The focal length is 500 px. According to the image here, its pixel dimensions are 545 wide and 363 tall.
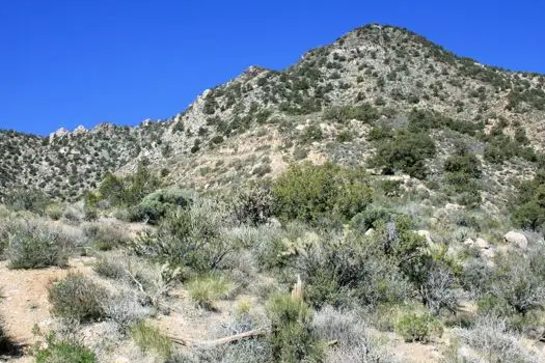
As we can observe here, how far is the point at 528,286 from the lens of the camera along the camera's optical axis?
11272 millimetres

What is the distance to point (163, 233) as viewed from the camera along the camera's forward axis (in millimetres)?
12387

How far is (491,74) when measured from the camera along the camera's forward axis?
59111mm

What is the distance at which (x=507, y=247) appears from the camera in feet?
67.2

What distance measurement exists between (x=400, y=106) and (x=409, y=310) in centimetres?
4236

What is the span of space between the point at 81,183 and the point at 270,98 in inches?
895

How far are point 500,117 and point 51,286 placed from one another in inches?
1894

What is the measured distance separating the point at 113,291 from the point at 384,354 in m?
4.88

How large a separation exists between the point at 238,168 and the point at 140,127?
37022mm

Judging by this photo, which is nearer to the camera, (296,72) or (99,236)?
(99,236)

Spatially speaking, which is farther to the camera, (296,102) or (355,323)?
(296,102)

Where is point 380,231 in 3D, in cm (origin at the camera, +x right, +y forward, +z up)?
(283, 1327, -132)

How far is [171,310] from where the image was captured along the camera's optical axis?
893cm

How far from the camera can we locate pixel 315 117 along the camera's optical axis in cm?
4536

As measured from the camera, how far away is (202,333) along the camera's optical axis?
26.5ft

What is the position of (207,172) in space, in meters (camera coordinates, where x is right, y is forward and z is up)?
(-5.39, 41.06, 0.73)

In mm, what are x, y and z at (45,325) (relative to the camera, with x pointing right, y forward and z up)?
(-3543, 7650, -2240)

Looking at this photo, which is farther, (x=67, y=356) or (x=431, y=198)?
(x=431, y=198)

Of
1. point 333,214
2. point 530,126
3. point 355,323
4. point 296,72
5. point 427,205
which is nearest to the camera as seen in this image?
point 355,323

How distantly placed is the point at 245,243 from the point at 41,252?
5296 mm

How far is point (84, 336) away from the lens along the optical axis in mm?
7080

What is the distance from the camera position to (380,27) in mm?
67405

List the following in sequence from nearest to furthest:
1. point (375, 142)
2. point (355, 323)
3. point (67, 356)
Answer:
point (67, 356), point (355, 323), point (375, 142)
